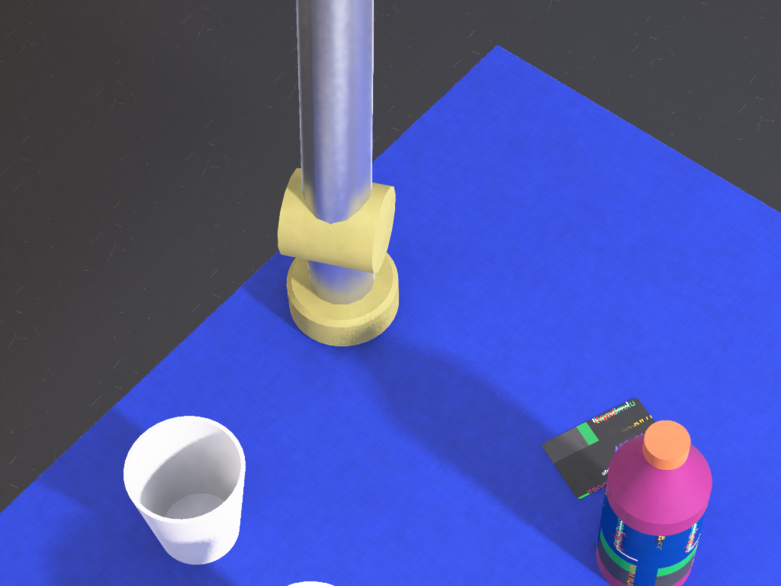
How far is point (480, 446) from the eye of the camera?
4.472 ft

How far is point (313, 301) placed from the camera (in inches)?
55.11

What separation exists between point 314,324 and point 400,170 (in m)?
0.19

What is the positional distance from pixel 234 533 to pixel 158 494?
0.06 metres

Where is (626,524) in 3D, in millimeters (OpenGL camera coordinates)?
(159, -156, -1212)

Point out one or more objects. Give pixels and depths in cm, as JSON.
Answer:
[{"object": "cup", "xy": [188, 486], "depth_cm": 133.4}, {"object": "card", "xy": [596, 445], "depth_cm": 136.0}]

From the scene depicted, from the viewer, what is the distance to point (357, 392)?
54.85 inches

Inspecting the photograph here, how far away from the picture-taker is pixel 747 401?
1379mm

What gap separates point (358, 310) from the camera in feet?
4.57

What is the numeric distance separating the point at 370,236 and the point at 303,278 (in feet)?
0.38

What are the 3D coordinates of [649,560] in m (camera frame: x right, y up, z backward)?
(0.178, -0.184, -1.238)

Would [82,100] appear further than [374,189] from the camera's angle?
Yes

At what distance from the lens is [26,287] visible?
247.9 cm

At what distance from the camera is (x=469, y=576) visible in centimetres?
130.3

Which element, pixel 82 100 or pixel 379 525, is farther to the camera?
pixel 82 100

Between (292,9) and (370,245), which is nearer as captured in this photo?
(370,245)

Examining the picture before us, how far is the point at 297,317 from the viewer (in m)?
1.41

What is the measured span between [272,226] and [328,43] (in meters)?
1.34
